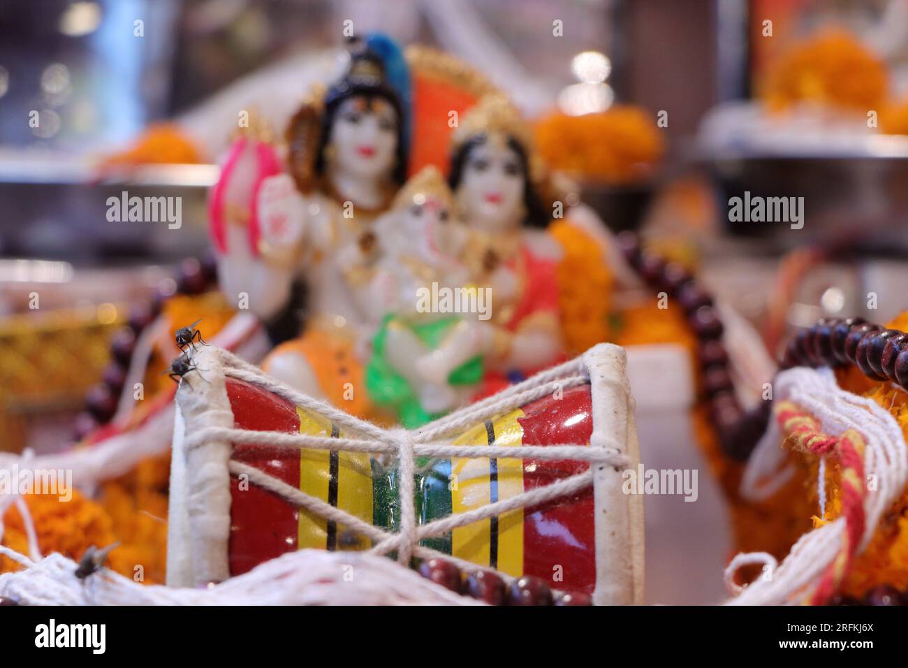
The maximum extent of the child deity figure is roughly 8.4 cm.
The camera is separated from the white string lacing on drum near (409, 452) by 36.5 cm.
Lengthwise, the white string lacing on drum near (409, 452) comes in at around 11.8 cm.
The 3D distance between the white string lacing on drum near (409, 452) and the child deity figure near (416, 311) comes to 9.0 cm.
